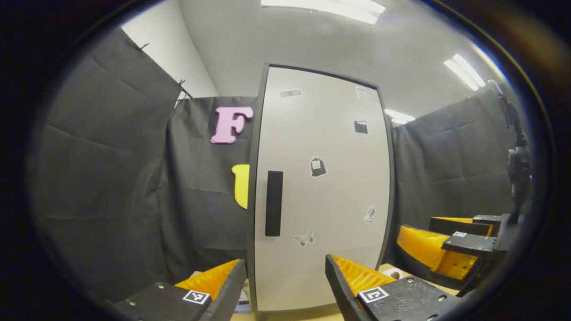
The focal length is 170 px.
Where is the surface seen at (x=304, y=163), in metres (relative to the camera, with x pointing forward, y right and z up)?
(0.414, 0.048, -0.009)

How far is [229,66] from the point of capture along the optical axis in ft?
7.322

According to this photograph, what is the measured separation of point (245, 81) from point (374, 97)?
9.086 ft

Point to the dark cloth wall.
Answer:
[446,164]

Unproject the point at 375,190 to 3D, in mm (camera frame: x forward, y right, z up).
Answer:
(436, 267, -98)

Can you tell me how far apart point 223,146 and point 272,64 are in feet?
2.625

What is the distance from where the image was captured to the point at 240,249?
0.900m

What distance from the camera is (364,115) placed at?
0.481 metres

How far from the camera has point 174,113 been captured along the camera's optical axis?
1097 mm

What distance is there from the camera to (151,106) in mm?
828

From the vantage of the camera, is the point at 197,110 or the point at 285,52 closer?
the point at 197,110

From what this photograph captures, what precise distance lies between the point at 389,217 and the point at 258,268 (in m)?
0.426

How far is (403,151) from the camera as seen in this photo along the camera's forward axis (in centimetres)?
119.8

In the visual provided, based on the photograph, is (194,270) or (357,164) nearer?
(357,164)

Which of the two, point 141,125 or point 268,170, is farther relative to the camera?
point 141,125

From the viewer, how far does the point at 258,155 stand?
399 mm

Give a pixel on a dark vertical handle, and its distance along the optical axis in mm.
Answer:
[274,204], 381 mm

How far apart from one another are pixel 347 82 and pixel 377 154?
1.009 feet

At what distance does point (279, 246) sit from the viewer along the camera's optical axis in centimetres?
36.3
